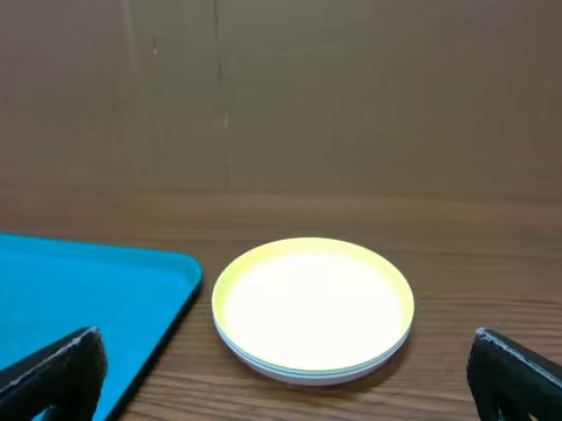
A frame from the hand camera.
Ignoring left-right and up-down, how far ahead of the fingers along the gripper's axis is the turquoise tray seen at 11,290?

Roughly 26.2 cm.

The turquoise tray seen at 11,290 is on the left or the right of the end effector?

Left.

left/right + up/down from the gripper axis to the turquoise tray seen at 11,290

Left: 30.0 cm, then down: 18.0 cm.

